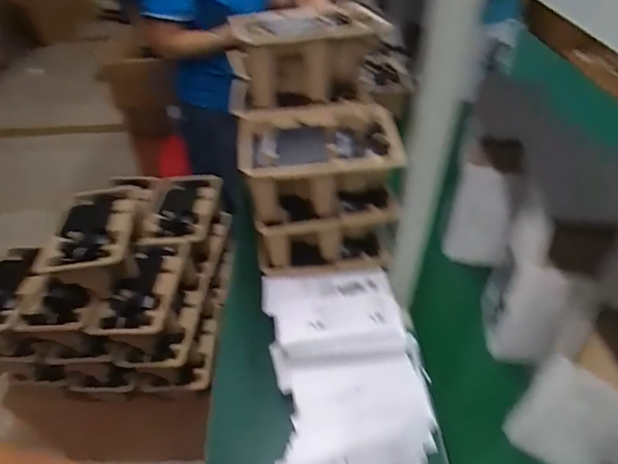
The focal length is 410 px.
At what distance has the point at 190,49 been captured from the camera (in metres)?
1.196

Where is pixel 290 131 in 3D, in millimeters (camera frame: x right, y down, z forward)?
(-29, -156, 641)

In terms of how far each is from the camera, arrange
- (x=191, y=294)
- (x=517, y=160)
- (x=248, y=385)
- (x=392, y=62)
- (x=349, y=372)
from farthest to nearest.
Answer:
(x=392, y=62) → (x=248, y=385) → (x=191, y=294) → (x=517, y=160) → (x=349, y=372)

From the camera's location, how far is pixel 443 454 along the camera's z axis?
1.930 feet

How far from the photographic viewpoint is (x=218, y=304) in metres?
1.041

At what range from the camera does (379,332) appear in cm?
61.0

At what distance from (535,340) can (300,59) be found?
0.562m

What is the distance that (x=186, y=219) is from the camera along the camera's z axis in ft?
3.153

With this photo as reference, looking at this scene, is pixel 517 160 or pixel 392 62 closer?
pixel 517 160

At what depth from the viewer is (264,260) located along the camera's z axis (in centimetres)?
72.4

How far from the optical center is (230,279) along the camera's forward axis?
1.158 meters

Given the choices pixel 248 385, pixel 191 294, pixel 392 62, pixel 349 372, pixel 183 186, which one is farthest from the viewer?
pixel 392 62

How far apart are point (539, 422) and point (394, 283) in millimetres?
283

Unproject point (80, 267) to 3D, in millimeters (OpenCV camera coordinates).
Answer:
(-399, 62, 719)

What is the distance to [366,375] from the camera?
614mm

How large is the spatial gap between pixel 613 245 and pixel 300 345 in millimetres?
434

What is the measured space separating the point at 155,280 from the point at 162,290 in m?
0.026

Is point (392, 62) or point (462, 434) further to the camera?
point (392, 62)

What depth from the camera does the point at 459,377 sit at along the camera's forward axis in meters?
0.743

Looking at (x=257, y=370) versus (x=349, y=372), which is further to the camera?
(x=257, y=370)

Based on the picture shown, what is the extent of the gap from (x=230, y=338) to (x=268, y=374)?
0.489 ft

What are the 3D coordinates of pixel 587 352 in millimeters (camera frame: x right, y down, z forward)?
(317, 137, 470)

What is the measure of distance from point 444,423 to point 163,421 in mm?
745
